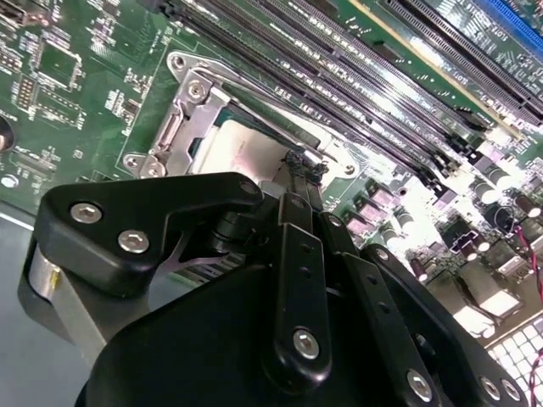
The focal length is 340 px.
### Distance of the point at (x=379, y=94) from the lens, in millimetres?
147 mm

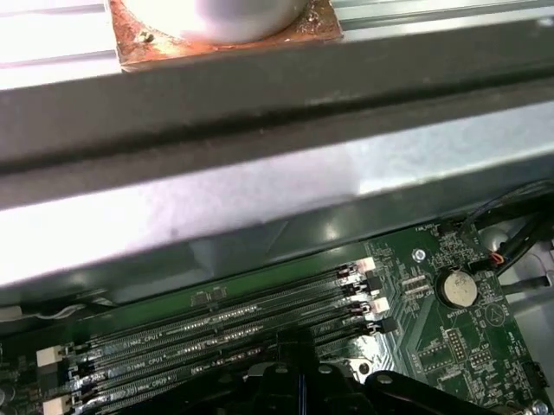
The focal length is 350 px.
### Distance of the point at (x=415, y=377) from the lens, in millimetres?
178 mm

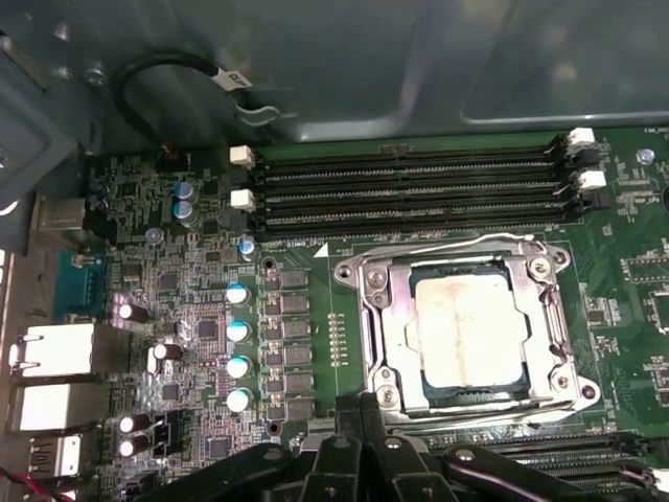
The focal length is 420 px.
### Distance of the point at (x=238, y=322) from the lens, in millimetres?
163 mm

